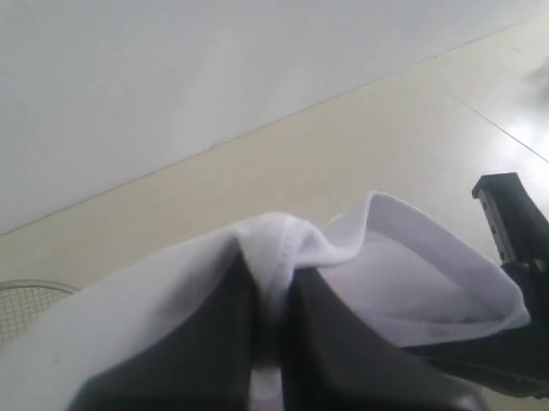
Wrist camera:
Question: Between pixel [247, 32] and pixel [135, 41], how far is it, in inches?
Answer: About 6.3 in.

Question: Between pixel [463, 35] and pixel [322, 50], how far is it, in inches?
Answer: About 23.4 in.

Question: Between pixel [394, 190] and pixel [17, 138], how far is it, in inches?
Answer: About 21.0 in.

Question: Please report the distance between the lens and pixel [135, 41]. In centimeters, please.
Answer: About 43.9 cm.

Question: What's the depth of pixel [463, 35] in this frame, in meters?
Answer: About 1.098 m.

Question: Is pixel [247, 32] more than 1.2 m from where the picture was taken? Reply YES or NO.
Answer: NO.

